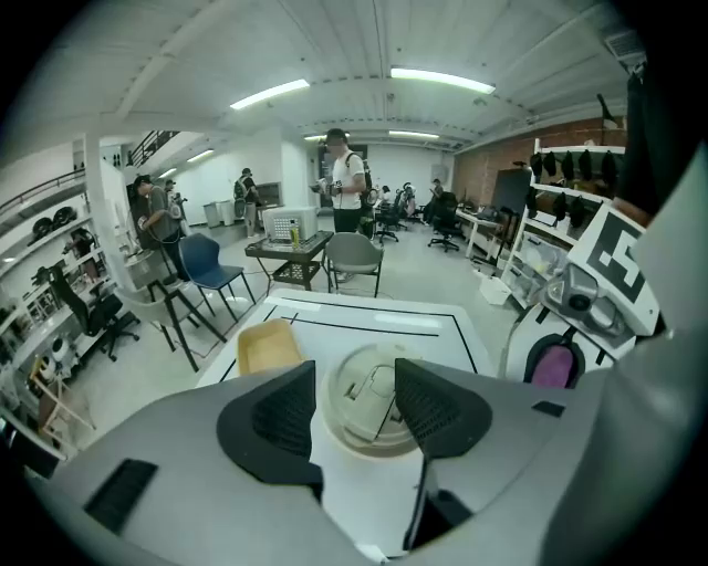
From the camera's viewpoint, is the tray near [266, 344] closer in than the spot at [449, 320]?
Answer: yes
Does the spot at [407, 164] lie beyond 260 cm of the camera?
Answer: yes
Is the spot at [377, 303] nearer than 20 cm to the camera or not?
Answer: no
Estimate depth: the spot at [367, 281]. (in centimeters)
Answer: 221.6 cm
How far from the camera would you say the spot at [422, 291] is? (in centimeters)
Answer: 210.6 cm
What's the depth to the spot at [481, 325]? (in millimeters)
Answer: 1561 mm
